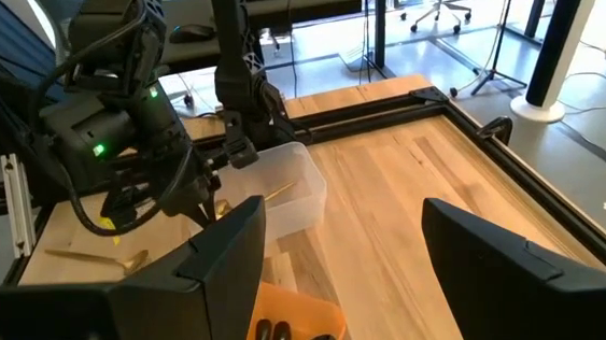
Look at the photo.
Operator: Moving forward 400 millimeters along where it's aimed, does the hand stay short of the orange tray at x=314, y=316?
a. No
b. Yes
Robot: a
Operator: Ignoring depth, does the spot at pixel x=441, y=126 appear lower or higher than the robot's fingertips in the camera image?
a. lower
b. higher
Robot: b
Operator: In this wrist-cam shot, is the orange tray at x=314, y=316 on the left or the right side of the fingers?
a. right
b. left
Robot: b
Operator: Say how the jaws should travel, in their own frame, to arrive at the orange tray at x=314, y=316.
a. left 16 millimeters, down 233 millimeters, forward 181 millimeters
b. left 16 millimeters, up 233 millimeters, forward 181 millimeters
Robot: a
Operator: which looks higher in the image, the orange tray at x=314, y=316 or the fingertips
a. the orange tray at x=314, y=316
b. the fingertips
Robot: b
